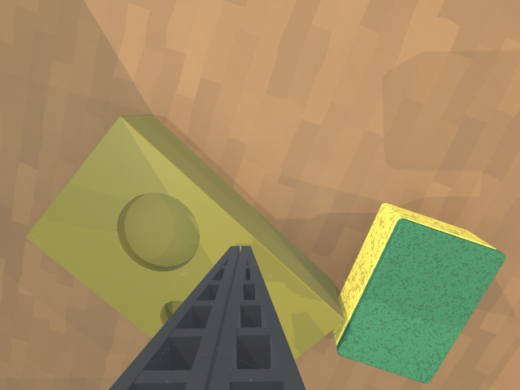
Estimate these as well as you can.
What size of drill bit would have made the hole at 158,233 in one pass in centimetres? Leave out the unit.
4.6
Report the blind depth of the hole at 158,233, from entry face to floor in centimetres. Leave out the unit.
0.6
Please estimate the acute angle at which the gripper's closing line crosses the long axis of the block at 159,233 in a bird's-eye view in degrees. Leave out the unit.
44
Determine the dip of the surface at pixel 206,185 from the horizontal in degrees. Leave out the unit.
90
